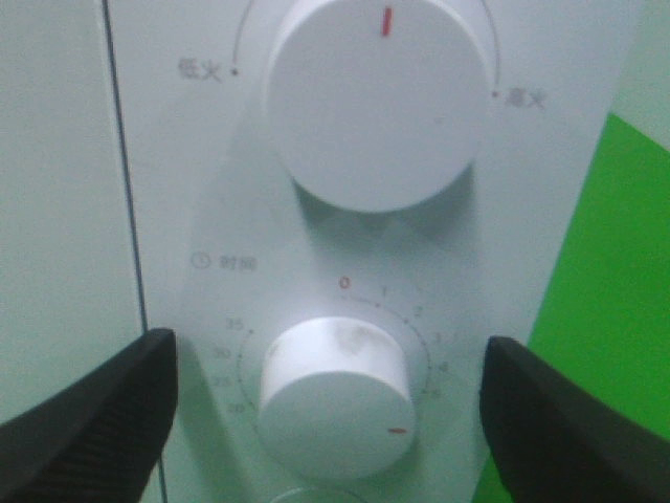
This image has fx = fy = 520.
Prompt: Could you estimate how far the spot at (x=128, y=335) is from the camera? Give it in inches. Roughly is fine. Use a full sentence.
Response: The camera's distance to the spot at (x=128, y=335) comes out to 5 in.

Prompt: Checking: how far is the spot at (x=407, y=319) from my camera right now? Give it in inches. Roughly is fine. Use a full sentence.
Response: Measured from the camera, the spot at (x=407, y=319) is 5 in away.

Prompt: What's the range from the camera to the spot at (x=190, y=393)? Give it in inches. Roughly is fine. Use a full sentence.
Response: The camera's distance to the spot at (x=190, y=393) comes out to 5 in.

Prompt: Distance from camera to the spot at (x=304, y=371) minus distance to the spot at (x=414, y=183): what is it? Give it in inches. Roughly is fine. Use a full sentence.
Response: The spot at (x=304, y=371) is more remote from the camera than the spot at (x=414, y=183) by 1 in.

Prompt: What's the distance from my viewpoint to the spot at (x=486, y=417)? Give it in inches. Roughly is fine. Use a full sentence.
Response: The spot at (x=486, y=417) sits 5 in from the camera.

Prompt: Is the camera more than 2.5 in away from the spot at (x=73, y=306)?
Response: yep

